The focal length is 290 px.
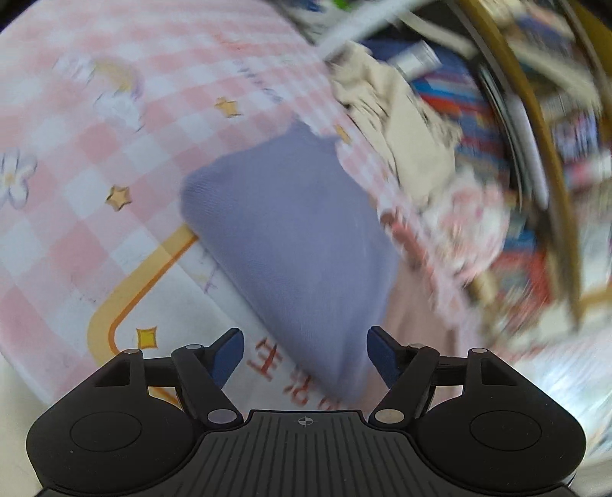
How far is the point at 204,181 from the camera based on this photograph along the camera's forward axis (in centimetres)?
18.1

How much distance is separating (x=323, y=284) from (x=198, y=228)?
10.4 cm

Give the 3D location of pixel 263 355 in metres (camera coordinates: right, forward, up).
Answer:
(-0.029, 0.185, -0.063)

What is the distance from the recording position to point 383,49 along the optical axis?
1.488ft

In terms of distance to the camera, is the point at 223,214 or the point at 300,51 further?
the point at 300,51

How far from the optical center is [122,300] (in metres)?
0.129

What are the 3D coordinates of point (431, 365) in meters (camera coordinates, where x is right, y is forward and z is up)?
(0.041, 0.084, -0.034)

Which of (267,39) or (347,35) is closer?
(267,39)

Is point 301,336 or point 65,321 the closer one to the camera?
point 65,321

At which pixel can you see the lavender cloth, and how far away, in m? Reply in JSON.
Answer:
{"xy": [291, 237], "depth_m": 0.218}

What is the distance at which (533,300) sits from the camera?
0.616 metres

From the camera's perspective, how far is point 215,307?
6.70 inches

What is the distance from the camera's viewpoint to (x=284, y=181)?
240mm

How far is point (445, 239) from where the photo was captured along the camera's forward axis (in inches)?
20.13

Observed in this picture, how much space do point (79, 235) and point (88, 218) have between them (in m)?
0.011

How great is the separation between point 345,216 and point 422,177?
284mm

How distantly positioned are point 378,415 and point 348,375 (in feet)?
0.539

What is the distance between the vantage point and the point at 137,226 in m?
0.145
